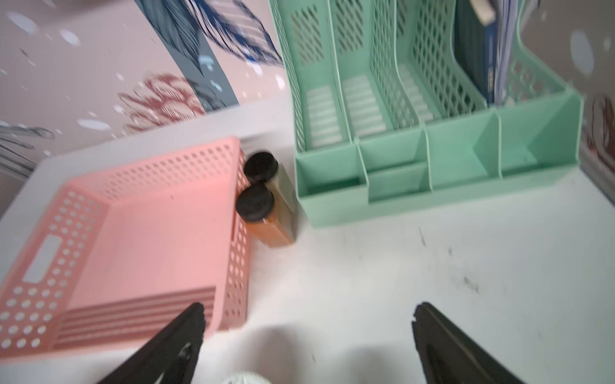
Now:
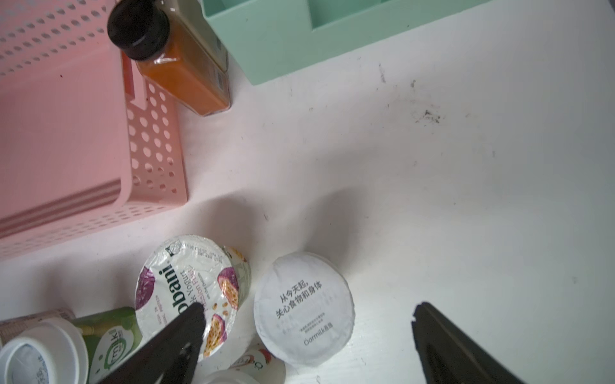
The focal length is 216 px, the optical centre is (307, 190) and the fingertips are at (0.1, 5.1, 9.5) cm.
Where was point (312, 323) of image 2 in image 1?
out of view
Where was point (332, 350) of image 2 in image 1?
out of view
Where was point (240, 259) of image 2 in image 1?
out of view
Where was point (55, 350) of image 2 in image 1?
out of view
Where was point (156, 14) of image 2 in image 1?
[268, 196]
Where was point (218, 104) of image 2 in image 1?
[286, 242]
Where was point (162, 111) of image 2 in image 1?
[243, 243]
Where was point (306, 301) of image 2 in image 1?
out of view
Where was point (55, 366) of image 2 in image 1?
out of view
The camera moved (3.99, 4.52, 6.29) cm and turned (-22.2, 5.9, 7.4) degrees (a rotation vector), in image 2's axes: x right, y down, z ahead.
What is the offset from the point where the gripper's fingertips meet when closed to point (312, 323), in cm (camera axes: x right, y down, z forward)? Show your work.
In image 1: out of view, so can't triangulate
Depth by eye ≈ 14.3 cm
Right of the camera ≈ 0.3 cm
Down from the camera ≈ 8.2 cm
Offset = (right, down, depth) - fingertips = (0.3, 8.2, 14.3) - (0.1, 5.1, 9.5) = (0.2, 3.1, 4.8) cm
Is that point where the fingertips would close? no
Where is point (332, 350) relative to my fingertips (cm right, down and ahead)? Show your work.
In image 1: out of view, so can't triangulate
Depth by eye ≈ 14.1 cm
Right of the camera ≈ 1.6 cm
Down from the camera ≈ 9.8 cm
Offset = (right, down, depth) - fingertips = (1.6, 9.8, 14.1) - (0.1, 5.1, 9.5) = (1.5, 4.7, 4.6) cm
Is that point where the fingertips would close? no
